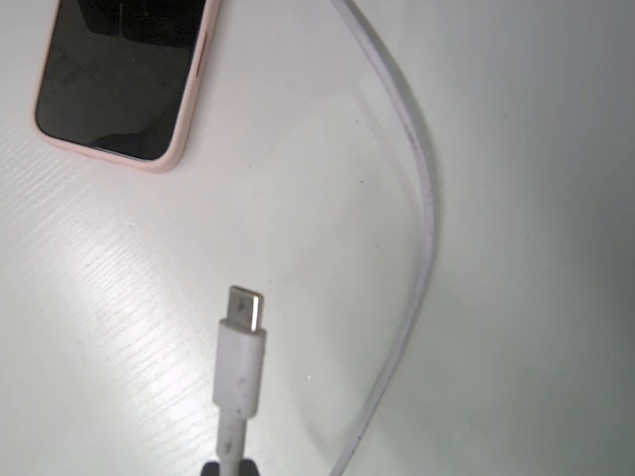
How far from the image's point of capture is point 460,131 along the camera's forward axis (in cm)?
18.7

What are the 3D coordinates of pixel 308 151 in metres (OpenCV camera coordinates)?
(-0.006, -0.036, 0.181)

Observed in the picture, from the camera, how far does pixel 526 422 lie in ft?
0.591

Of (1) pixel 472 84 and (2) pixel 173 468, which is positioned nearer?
(2) pixel 173 468

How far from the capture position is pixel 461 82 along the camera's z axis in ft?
0.618

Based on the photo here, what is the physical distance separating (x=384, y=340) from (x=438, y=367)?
0.024m

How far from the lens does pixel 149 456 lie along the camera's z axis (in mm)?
166

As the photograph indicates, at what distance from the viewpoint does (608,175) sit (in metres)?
0.190

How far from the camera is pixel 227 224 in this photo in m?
0.176

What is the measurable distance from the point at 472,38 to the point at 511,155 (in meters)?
0.049

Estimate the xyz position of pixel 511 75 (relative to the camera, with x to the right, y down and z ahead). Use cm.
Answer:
(7.7, -6.2, 19.0)

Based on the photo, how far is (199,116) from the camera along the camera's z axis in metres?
0.179

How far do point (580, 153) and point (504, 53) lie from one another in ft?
0.160

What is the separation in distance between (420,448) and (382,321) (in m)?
0.053

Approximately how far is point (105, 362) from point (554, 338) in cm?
19.7

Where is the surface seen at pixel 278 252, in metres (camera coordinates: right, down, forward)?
(-0.019, 0.006, 0.177)

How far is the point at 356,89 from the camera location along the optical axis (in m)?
0.185

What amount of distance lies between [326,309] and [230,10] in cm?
13.6

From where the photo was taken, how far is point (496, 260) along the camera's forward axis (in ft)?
0.604
